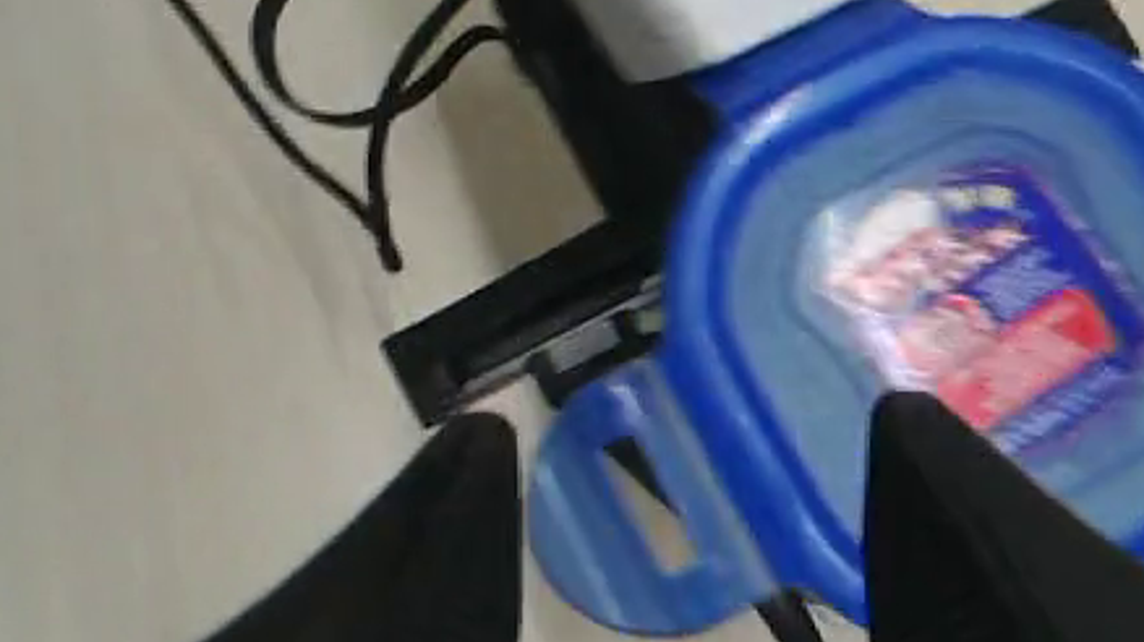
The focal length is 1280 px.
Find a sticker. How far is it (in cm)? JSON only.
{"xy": [972, 293], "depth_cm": 19.6}
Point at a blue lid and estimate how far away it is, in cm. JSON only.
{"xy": [972, 210], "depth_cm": 20.0}
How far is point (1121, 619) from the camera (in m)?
0.077
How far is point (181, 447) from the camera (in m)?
0.359
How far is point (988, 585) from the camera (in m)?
0.083
